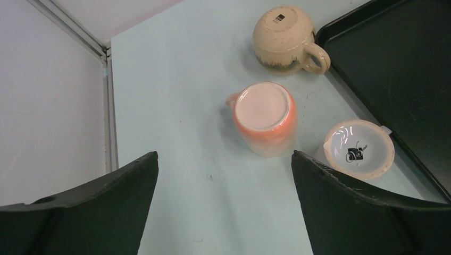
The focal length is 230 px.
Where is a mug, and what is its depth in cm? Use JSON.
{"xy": [285, 48], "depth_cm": 33.9}
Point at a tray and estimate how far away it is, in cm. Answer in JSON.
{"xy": [385, 43], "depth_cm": 37.2}
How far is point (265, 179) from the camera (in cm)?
34.5
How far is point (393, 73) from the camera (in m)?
0.350
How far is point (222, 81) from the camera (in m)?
0.443
